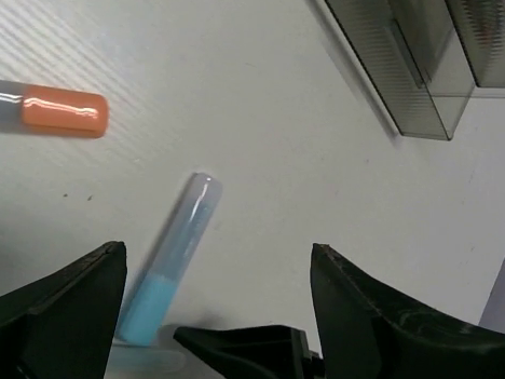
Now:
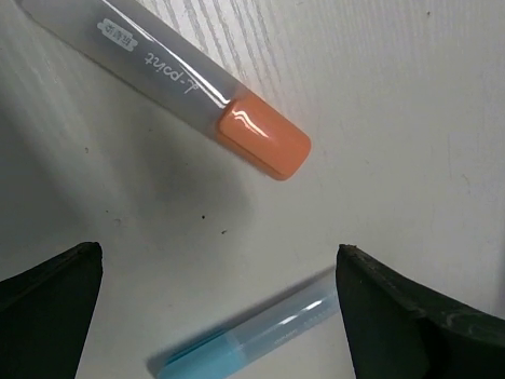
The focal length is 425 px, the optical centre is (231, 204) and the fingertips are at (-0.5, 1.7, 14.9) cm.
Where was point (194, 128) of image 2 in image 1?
[8, 132]
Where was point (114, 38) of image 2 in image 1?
out of view
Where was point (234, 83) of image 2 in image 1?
[16, 85]
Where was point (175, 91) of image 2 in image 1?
out of view
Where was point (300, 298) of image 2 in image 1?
[181, 216]
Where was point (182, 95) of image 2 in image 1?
out of view
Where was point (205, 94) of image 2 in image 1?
out of view
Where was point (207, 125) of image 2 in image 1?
[15, 125]
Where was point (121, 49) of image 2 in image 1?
out of view
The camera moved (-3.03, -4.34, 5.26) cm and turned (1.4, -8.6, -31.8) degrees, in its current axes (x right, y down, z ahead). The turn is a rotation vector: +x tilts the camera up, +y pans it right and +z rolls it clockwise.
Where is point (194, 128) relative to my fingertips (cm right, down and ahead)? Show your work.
Match in image 1: (8, 132)
Lens distortion: small
Without the rotation = (8, 132) rotated by (-1.4, 8.6, 31.8) degrees = (145, 62)
Parallax in y = 62 - 128 = -66 px
Pixels from centre = 62 - 204 = -142 px
Depth = (focal length · move down - pixels from centre · move ahead) / parallax = (425 · (-4.34) - (-142) · 5.26) / (-66) = (-1844.5 - (-746.92)) / (-66) = -1097.58 / (-66) = 16.6 cm
Right of the camera = (x - centre x) · depth / focal length = (194 - 231) · 16.6 / 425 = -1.4 cm
Down from the camera = (y - centre y) · depth / focal length = (128 - 204) · 16.6 / 425 = -3.0 cm
From the fingertips = (right, down, depth) - fingertips = (-1.4, -3.0, 16.6) - (-0.5, 1.7, 14.9) = (-0.9, -4.7, 1.7) cm
Between the fingers? no
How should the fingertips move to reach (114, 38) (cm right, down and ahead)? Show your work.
Match in image 1: out of view, so can't triangulate
Depth by eye ≈ 13.8 cm
Right of the camera = (x - centre x) · depth / focal length = (114 - 231) · 13.8 / 425 = -3.8 cm
Down from the camera = (y - centre y) · depth / focal length = (38 - 204) · 13.8 / 425 = -5.4 cm
From the fingertips = (right, down, depth) - fingertips = (-3.8, -5.4, 13.8) - (-0.5, 1.7, 14.9) = (-3.3, -7.1, -1.1) cm
Between the fingers? no
